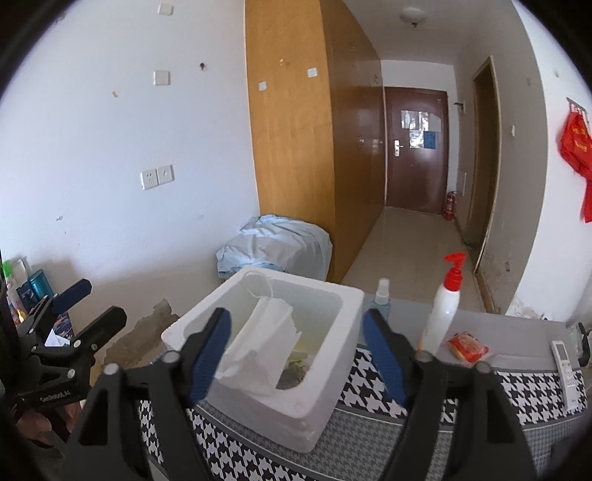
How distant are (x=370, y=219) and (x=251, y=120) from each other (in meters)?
1.71

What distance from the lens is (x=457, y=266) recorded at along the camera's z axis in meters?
0.25

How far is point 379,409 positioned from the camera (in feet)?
0.85

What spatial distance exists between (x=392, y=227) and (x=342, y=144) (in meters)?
1.76

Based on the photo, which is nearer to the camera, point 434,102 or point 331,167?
point 331,167

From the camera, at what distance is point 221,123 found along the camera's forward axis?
116.7cm

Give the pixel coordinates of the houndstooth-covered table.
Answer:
(370, 444)

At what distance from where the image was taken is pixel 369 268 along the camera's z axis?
1.97 metres

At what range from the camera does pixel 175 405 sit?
0.05 meters

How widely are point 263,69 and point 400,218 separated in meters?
2.71

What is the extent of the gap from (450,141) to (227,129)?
3239mm

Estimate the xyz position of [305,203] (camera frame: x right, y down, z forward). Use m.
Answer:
(0.057, -0.319, 1.469)

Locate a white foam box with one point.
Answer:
[326, 399]

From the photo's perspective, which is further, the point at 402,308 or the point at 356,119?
the point at 356,119

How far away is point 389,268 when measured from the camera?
1.94 meters

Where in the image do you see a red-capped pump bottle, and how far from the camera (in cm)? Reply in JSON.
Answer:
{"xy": [444, 310], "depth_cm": 26.2}

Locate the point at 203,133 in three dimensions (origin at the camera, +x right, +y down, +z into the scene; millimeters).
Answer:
(-524, -668, 1082)

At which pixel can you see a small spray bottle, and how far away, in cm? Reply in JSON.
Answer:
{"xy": [383, 300], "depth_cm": 34.2}

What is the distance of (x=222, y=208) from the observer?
1345 mm

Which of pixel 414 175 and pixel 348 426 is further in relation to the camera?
pixel 414 175

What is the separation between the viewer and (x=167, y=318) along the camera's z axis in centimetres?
108.0

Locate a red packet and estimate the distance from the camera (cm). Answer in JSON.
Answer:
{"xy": [468, 348], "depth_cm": 29.1}

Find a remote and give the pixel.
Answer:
(566, 366)
